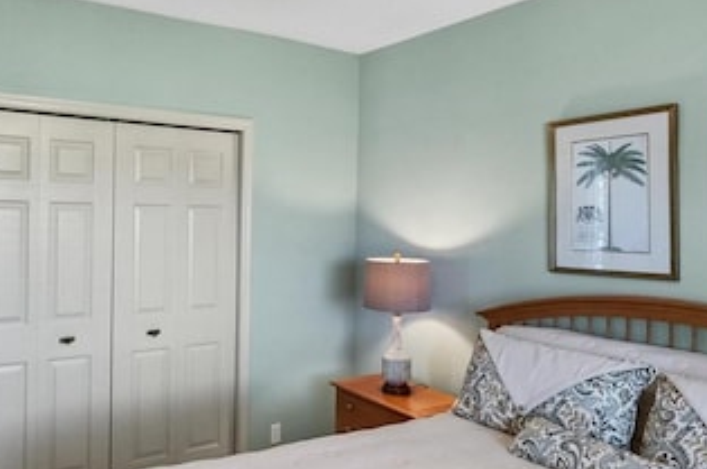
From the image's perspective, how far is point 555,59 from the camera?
2931mm

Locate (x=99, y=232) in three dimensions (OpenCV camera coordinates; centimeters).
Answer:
(-129, -1, 293)

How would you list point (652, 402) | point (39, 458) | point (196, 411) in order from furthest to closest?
point (196, 411) → point (39, 458) → point (652, 402)

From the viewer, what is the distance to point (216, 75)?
128 inches

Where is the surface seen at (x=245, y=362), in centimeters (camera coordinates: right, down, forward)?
(-63, 72, 343)

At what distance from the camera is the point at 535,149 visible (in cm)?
301

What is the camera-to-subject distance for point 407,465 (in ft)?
6.83

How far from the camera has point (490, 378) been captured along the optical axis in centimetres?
261

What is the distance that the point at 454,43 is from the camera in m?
3.34

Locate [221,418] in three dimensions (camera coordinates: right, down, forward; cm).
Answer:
(-77, 104, 342)

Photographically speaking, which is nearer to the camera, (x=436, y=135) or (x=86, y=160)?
(x=86, y=160)

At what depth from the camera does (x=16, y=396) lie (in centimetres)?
270

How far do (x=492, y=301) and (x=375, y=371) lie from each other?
36.9 inches

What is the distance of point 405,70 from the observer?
3.60 meters

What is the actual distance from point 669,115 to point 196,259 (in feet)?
7.32

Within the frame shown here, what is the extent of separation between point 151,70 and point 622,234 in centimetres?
226

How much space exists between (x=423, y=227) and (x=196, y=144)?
1319 millimetres

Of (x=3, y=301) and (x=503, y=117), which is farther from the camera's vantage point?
(x=503, y=117)

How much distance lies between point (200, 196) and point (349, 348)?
1.36 meters

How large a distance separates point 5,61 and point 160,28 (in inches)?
31.9

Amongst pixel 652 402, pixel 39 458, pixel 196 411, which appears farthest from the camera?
pixel 196 411

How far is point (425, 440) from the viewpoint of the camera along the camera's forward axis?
7.65 feet

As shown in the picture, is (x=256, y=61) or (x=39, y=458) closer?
(x=39, y=458)
